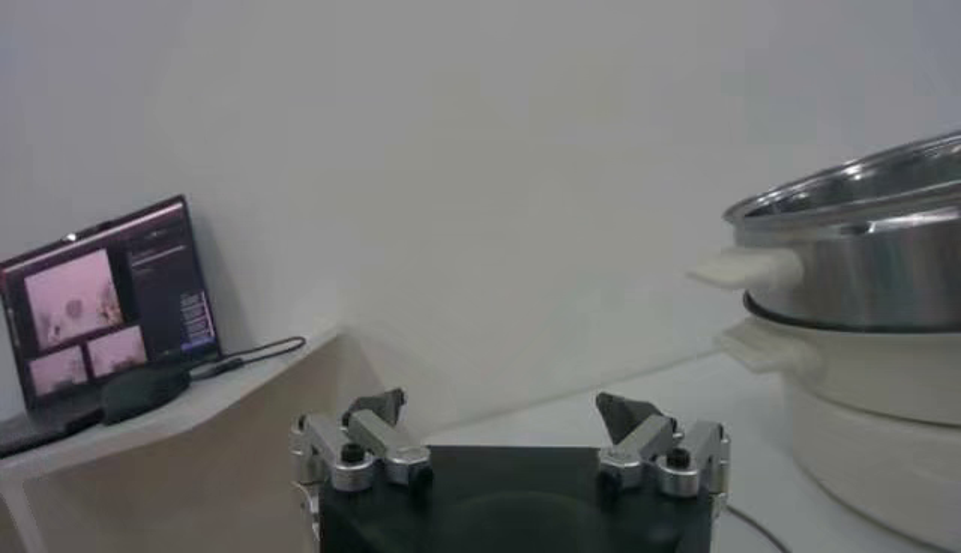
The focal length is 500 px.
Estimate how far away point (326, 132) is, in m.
0.74
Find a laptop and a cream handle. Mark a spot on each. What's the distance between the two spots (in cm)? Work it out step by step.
Laptop: at (105, 296), depth ~ 78.0 cm
Cream handle: at (742, 268), depth ~ 32.0 cm
Offset across the image ~ 77.2 cm
Depth offset = 78.0 - 32.0 = 46.0 cm
Total distance = sqrt(offset across the image**2 + depth offset**2) = sqrt(77.2**2 + 46.0**2) = 89.9 cm
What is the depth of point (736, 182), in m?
0.66
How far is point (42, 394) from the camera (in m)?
0.80
